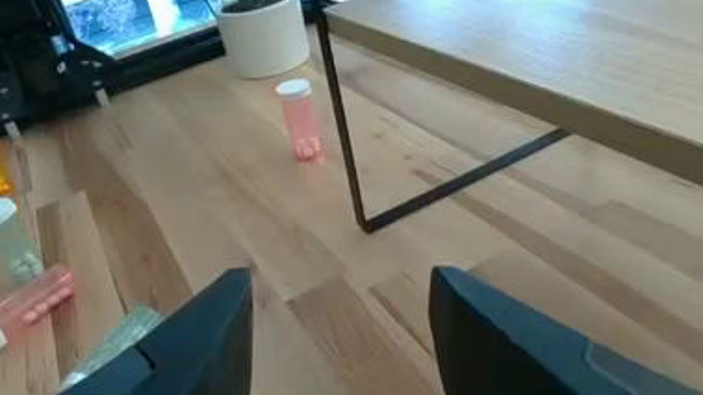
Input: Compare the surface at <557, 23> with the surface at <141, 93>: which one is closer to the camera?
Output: the surface at <557, 23>
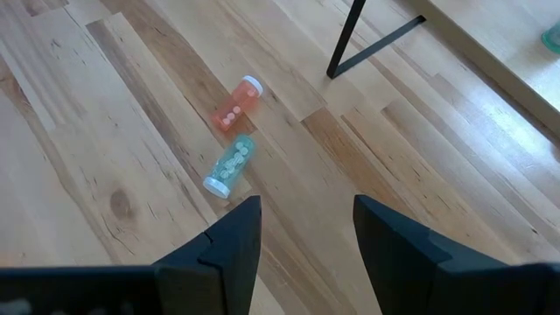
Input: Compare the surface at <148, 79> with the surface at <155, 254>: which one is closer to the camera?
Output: the surface at <155, 254>
